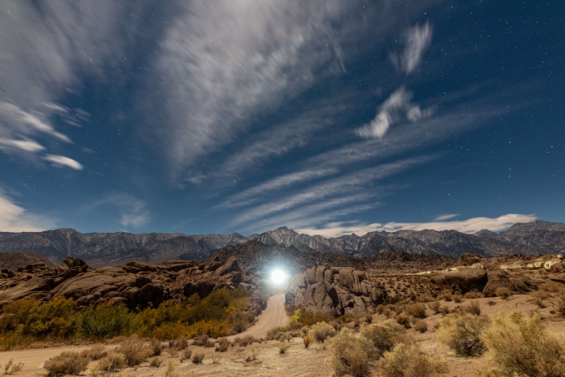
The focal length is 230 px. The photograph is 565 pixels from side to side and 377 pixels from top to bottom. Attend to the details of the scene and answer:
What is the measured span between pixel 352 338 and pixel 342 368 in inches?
75.8

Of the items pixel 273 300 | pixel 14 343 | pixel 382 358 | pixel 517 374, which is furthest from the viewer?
pixel 273 300

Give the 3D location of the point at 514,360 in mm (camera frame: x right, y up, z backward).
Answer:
(5251, -3879, -5109)

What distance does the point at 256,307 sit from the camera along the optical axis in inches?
1705

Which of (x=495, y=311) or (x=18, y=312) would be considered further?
(x=18, y=312)

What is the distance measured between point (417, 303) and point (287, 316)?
23827mm

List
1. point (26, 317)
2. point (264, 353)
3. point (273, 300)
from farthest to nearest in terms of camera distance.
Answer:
point (273, 300)
point (26, 317)
point (264, 353)

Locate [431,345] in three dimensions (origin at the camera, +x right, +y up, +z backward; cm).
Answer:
(668, -702, -1012)

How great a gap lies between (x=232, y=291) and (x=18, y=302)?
32.9 m

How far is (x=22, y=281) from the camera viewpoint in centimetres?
3997

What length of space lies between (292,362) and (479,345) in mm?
8306

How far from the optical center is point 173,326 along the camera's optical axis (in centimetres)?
2784

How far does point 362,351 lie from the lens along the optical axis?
27.7 feet

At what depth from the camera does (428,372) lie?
20.5ft

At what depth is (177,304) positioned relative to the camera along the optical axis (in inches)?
1403

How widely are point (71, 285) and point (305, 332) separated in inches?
1311

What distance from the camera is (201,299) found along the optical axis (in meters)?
43.3

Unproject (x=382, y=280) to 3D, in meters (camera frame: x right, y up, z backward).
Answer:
(19.22, -17.65, -43.34)

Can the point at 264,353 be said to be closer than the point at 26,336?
Yes

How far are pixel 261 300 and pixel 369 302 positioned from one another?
2362cm

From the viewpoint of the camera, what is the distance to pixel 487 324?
28.7ft

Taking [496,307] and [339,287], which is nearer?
[496,307]

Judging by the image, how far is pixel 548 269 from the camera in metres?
28.6
